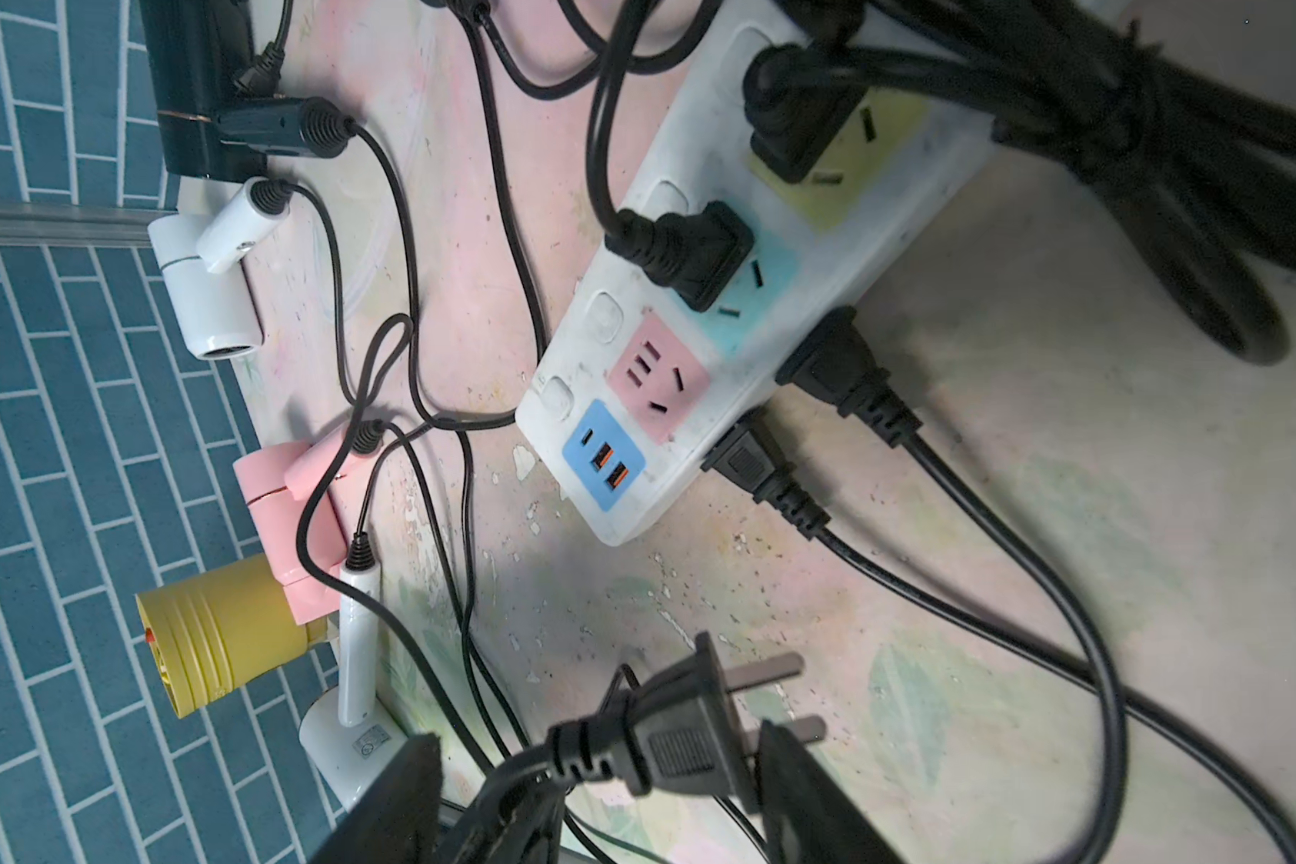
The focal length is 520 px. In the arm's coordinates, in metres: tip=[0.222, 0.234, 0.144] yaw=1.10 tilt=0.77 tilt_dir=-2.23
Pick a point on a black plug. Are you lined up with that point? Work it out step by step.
Black plug: pixel (831, 366)
Where the gripper would land if lowered straight down: (827, 525)
Error right in the picture ~ -0.003 m
Error up in the picture ~ 0.051 m
Picture right, in the arm's axes = (cos(yaw), sin(yaw)) = (cos(1.10), sin(1.10)) = (0.454, 0.891)
Picture up, in the arm's axes = (-sin(yaw), cos(yaw)) = (-0.891, 0.454)
Move = error right * picture right + error up * picture up = -0.003 * (0.454, 0.891) + 0.051 * (-0.891, 0.454) = (-0.047, 0.020) m
Target = tip + move = (0.222, 0.234) + (-0.047, 0.020) = (0.175, 0.254) m
Length of the move = sqrt((-0.047)**2 + 0.020**2) = 0.051 m
Lined up (within 0.02 m)? 0.051 >= 0.02, so no
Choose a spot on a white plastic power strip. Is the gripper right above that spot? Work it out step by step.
White plastic power strip: pixel (651, 372)
Where the gripper would land if lowered straight down: (827, 525)
Error right in the picture ~ -0.062 m
Error up in the picture ~ 0.043 m
Picture right, in the arm's axes = (cos(yaw), sin(yaw)) = (cos(1.10), sin(1.10)) = (0.454, 0.891)
Picture up, in the arm's axes = (-sin(yaw), cos(yaw)) = (-0.891, 0.454)
Move = error right * picture right + error up * picture up = -0.062 * (0.454, 0.891) + 0.043 * (-0.891, 0.454) = (-0.066, -0.036) m
Target = tip + move = (0.222, 0.234) + (-0.066, -0.036) = (0.156, 0.198) m
Length of the move = sqrt((-0.066)**2 + (-0.036)**2) = 0.075 m
Lined up (within 0.02 m)? 0.075 >= 0.02, so no
